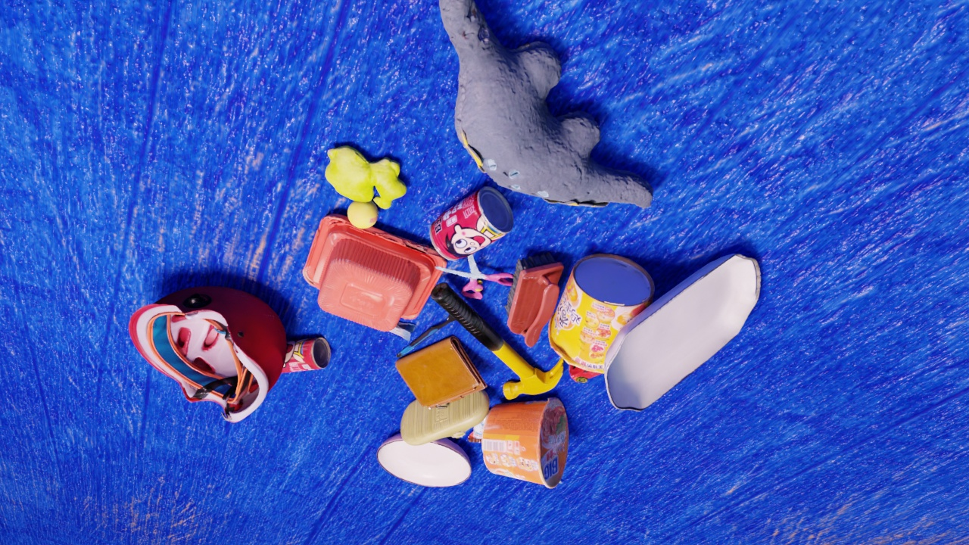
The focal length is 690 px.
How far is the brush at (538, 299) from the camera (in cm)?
97.3
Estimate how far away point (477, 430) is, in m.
1.275
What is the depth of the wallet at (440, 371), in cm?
115.6
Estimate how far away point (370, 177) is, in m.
0.866
